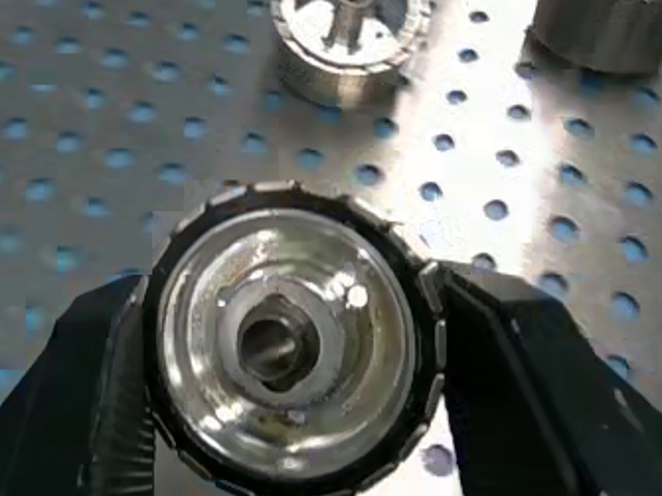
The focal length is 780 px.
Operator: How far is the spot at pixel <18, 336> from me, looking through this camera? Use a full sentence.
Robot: The camera sees the spot at pixel <18, 336> at a depth of 6.4 inches.
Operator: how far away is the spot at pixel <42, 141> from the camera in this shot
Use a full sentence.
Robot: The depth of the spot at pixel <42, 141> is 7.3 inches.
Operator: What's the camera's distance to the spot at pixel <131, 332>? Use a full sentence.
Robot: The range from the camera to the spot at pixel <131, 332> is 3.5 inches.
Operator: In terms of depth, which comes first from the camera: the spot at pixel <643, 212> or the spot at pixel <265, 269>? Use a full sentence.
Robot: Of the spot at pixel <265, 269> and the spot at pixel <643, 212>, the one nearer the lens is the spot at pixel <265, 269>.
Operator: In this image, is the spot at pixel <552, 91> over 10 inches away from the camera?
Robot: no
